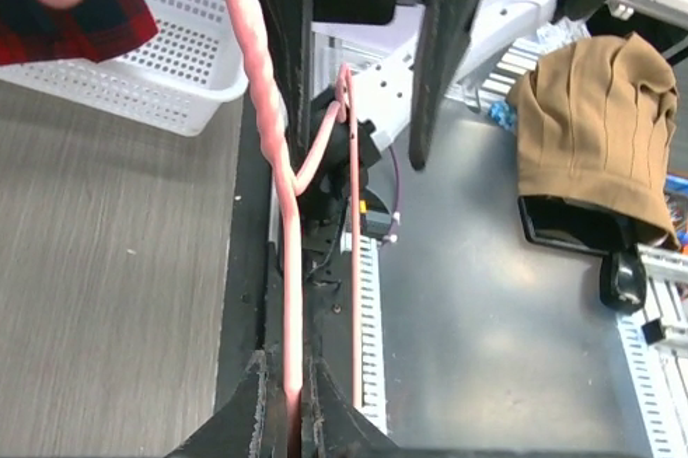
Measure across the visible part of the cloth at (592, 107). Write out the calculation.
Real size ≈ 23.1 cm
Edge pixels: (592, 38), (592, 205)
Apparent size = 205 - 38 = 167 px
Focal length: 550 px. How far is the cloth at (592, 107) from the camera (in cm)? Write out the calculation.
Distance = focal length * real size / apparent size = 550 * 23.1 / 167 = 76.1 cm
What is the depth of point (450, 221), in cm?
70.1
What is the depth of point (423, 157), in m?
0.213
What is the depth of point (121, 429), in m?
0.467
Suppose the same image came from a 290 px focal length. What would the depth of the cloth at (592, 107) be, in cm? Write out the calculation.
Distance = focal length * real size / apparent size = 290 * 23.1 / 167 = 40.1 cm
